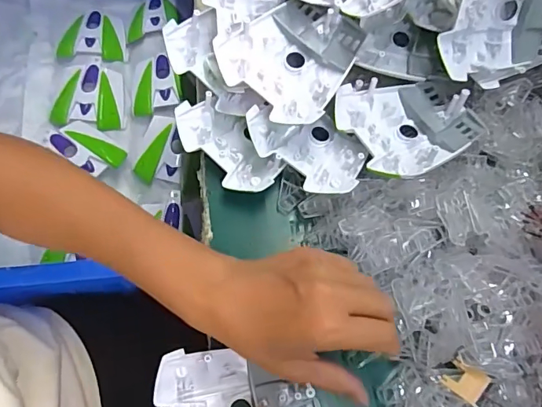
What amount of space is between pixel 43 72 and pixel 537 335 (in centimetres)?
66.0

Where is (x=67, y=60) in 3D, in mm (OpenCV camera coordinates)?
(-289, -203, 635)

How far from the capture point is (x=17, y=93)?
606 mm

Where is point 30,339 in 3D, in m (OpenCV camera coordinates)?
(-0.222, 0.125, 0.412)

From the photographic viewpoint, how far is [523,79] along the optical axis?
389 millimetres

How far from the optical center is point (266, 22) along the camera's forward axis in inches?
14.62

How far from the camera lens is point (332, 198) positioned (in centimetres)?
35.0

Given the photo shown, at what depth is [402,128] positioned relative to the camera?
1.248 ft

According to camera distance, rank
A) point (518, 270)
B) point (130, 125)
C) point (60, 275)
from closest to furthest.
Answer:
point (518, 270)
point (60, 275)
point (130, 125)

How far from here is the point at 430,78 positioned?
39.0 cm

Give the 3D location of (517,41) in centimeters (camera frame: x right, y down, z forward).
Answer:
(20.4, -13.4, 37.0)

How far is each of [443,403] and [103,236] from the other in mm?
263

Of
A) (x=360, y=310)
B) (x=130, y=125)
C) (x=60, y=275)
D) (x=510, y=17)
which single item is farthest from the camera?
(x=130, y=125)

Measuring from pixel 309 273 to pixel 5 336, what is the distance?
0.30 metres

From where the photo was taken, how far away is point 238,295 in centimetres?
28.2

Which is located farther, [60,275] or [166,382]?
[60,275]

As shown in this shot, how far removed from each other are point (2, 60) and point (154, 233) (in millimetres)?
510

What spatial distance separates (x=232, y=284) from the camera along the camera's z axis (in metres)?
0.29

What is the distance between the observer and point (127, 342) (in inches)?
22.36

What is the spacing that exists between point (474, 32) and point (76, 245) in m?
0.35

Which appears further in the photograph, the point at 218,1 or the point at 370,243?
the point at 218,1

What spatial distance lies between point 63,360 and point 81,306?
12.4 cm
